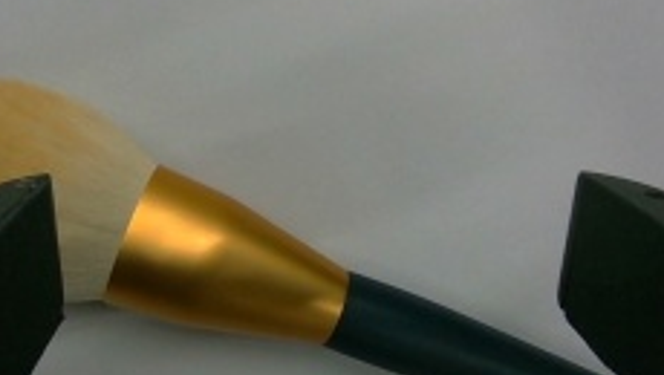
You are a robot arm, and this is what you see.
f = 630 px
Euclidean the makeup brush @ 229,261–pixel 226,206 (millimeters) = 12
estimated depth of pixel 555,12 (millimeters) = 174
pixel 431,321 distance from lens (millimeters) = 136
